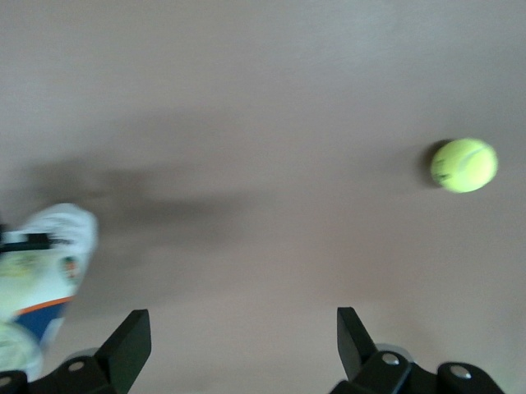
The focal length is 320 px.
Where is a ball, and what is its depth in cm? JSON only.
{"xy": [465, 166], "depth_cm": 38.6}
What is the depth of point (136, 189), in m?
0.43
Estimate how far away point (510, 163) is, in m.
0.45
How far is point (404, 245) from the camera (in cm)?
48.3
